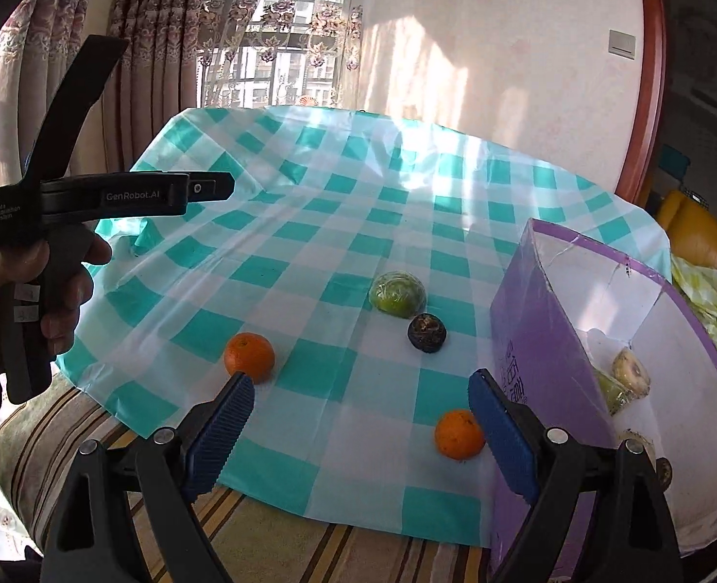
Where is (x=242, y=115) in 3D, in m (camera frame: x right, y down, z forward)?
(-0.258, -0.388, 0.544)

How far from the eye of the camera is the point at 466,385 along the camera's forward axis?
0.24 metres

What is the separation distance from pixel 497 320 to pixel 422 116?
1.06m

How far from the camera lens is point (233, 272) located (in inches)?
13.19

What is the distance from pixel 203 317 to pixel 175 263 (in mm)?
119

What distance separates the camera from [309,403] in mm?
213

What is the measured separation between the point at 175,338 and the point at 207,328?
0.115ft

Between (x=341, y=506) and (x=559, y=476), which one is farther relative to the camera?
(x=341, y=506)

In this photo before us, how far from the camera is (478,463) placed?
17.9 centimetres

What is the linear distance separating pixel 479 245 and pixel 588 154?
1.903ft

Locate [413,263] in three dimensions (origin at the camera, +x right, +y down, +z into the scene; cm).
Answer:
(7.2, -3.8, 39.1)

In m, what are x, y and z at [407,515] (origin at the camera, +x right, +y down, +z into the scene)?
(0.029, 0.136, 0.142)

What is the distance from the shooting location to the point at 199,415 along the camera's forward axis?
75 millimetres

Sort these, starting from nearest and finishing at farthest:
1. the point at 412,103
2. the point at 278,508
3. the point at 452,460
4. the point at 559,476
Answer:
the point at 559,476, the point at 278,508, the point at 452,460, the point at 412,103

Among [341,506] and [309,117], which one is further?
[309,117]

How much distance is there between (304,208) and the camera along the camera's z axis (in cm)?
50.5

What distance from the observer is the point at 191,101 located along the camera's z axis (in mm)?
769

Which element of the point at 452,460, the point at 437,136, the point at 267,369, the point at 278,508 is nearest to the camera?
the point at 278,508

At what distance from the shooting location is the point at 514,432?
70 millimetres

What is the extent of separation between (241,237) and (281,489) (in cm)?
34.4

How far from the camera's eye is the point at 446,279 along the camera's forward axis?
369 millimetres

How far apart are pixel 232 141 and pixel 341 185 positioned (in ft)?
0.81

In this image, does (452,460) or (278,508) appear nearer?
(278,508)
